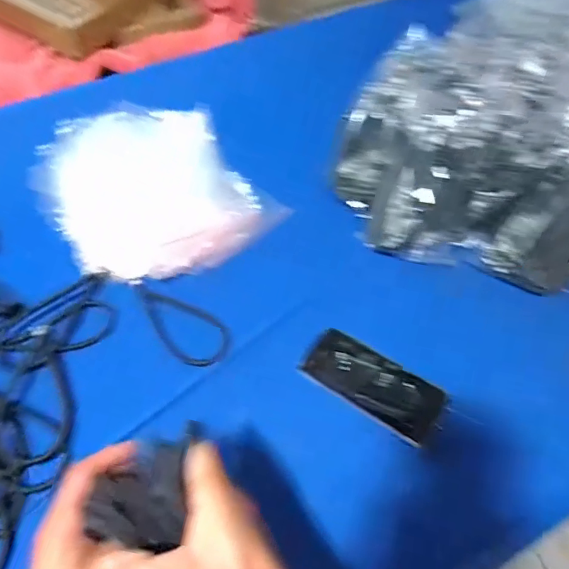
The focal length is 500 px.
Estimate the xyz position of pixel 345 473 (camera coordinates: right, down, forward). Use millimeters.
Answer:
(65, 203, 539)

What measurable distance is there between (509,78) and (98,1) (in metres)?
1.28

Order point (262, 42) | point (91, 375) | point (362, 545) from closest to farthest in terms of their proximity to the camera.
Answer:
point (362, 545)
point (91, 375)
point (262, 42)

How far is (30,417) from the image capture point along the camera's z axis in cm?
54.1

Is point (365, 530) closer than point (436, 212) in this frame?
Yes

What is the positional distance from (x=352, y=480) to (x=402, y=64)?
0.56 m

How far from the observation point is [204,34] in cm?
153.9

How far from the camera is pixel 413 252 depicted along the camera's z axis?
67.0 centimetres

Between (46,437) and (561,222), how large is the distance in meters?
0.62

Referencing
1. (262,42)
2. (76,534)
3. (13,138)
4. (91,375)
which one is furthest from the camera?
(262,42)

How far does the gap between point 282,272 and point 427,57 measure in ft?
1.19

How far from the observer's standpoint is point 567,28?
30.17 inches

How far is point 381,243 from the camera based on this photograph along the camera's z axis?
0.67 metres

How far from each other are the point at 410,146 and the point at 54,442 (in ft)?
1.75

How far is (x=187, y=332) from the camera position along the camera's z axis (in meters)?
0.62

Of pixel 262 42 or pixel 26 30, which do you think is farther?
pixel 26 30

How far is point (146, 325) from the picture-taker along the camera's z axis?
631 mm

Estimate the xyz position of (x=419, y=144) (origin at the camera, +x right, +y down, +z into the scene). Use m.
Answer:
(0.167, -0.173, 0.617)

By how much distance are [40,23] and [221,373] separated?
62.82 inches

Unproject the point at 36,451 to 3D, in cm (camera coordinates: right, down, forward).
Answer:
(-25.7, 17.4, 52.1)

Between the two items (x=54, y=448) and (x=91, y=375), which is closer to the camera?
(x=54, y=448)

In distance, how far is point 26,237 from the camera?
753mm

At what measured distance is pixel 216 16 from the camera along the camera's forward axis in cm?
153.0
